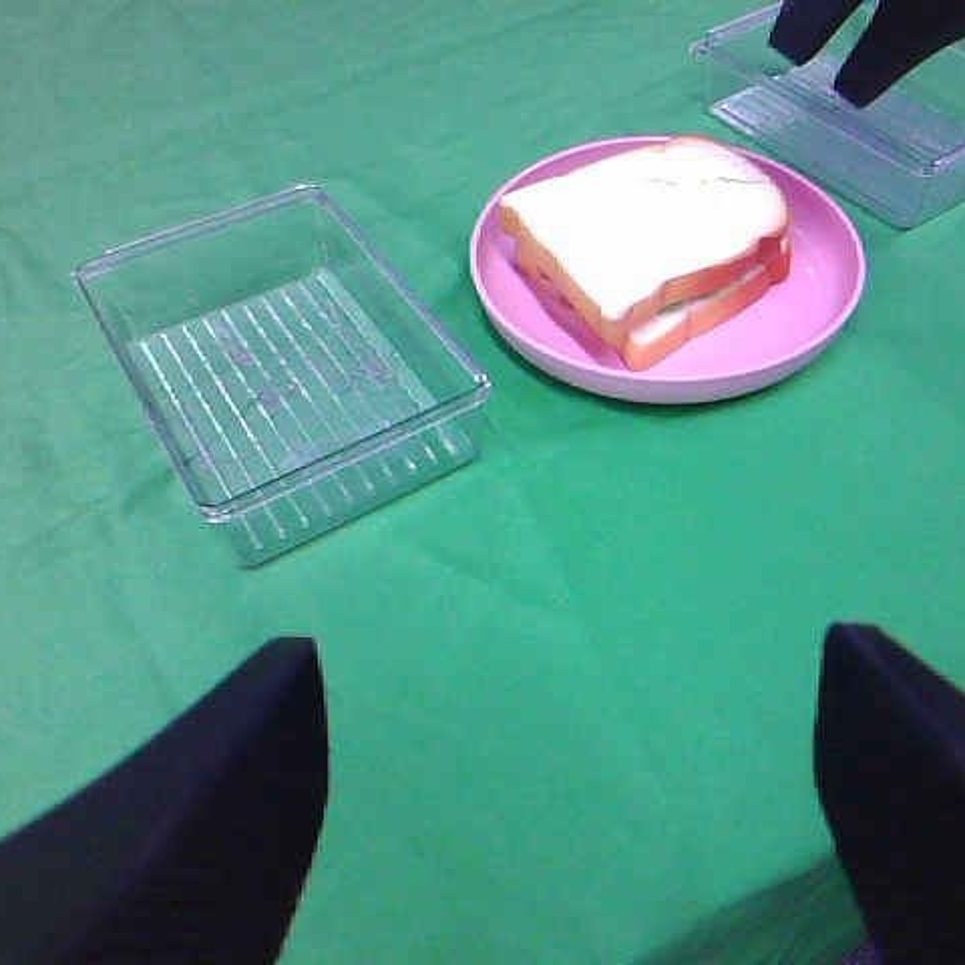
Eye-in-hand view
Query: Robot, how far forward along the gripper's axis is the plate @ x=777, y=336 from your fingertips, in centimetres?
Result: Approximately 40.6 centimetres.
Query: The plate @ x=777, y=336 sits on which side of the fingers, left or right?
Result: Right.
